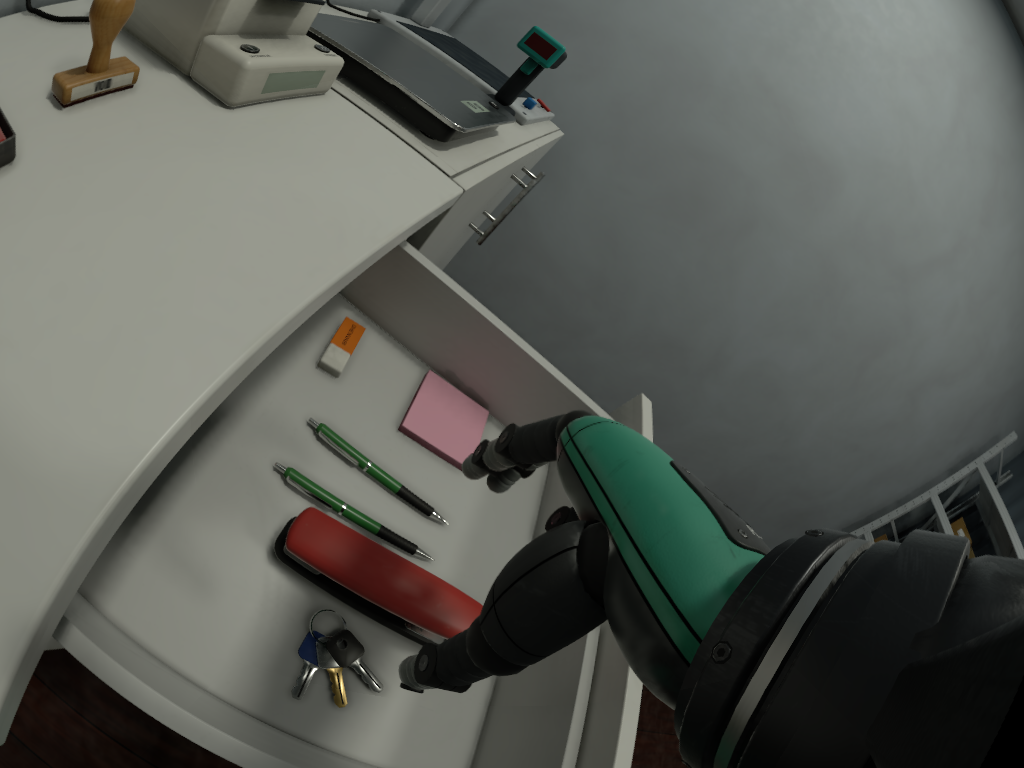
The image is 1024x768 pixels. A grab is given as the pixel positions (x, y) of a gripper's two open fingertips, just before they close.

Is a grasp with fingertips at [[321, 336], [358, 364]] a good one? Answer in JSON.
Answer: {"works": true}

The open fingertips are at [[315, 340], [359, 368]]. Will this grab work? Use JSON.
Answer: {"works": true}

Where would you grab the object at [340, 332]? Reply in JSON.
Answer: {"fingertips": [[320, 336], [361, 361]]}

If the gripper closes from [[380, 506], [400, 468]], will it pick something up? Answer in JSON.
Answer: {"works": true}

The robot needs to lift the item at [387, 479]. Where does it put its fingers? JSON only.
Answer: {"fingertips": [[368, 491], [385, 463]]}

